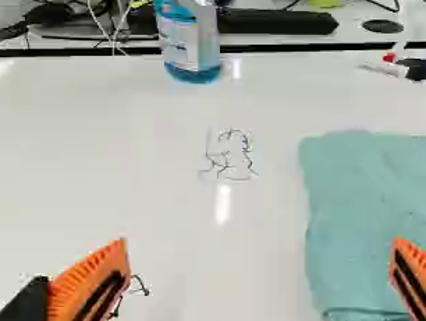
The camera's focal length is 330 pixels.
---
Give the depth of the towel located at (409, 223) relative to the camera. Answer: ~262 mm
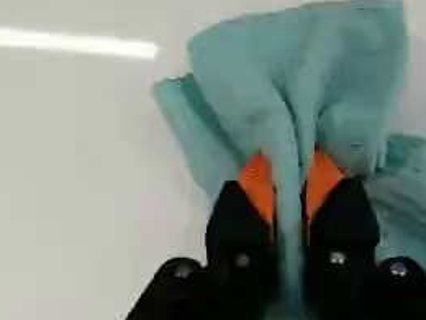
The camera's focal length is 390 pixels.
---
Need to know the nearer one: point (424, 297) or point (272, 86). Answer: point (424, 297)
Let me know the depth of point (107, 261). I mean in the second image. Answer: ~227 mm
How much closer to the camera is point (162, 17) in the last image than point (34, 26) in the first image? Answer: 553 mm
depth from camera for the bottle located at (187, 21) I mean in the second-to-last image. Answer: ~503 mm
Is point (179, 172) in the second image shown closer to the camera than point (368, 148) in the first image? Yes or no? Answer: yes
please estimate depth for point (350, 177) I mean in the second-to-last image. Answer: ~315 mm
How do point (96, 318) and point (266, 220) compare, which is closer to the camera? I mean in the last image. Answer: point (266, 220)
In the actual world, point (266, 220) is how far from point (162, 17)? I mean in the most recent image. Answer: ~162 mm
